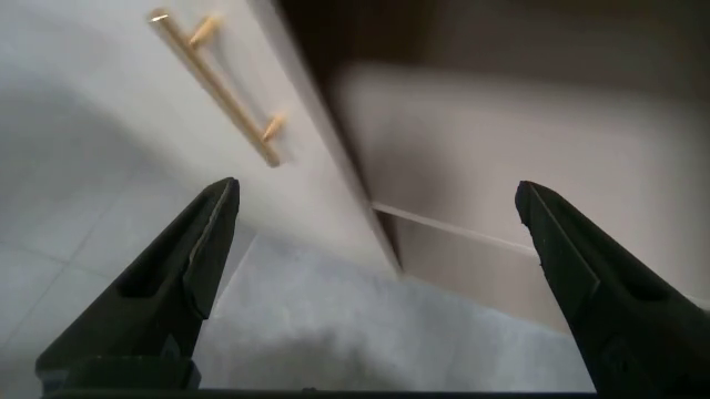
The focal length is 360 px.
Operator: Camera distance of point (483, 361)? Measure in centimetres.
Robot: 65.5
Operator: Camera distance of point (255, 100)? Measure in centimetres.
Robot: 26.0
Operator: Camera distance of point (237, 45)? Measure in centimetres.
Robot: 21.2
